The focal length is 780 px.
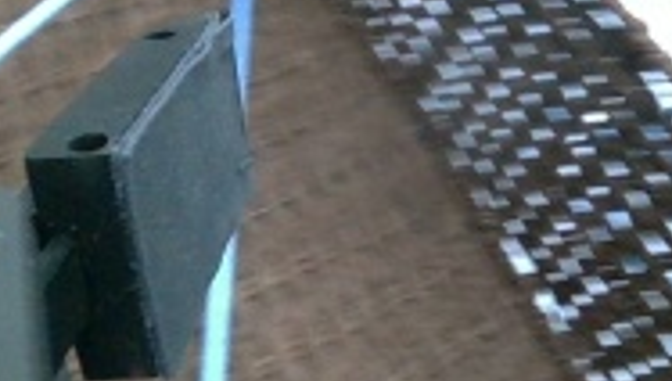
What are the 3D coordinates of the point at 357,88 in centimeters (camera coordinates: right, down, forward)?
(1.0, -4.3, 32.2)

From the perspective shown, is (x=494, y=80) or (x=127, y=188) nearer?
(x=127, y=188)

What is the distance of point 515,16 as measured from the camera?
0.810ft

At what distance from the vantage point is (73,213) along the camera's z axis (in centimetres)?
8.3

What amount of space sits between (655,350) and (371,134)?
13.4 centimetres

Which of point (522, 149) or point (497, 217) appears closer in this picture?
point (522, 149)

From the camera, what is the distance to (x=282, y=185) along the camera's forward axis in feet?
0.953

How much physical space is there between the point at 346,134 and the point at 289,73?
0.035 meters

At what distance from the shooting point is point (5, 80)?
0.284 m

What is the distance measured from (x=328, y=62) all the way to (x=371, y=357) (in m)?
0.125

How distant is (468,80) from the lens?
280mm

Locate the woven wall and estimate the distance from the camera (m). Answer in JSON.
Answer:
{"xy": [515, 73], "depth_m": 0.257}

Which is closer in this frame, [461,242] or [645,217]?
[645,217]

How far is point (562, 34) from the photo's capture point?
232 millimetres

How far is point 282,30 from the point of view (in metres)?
0.327

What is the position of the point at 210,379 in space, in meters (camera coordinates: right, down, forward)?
(-0.037, 0.057, 0.248)

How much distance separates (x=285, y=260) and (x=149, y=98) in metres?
0.189

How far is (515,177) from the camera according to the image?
0.276 metres
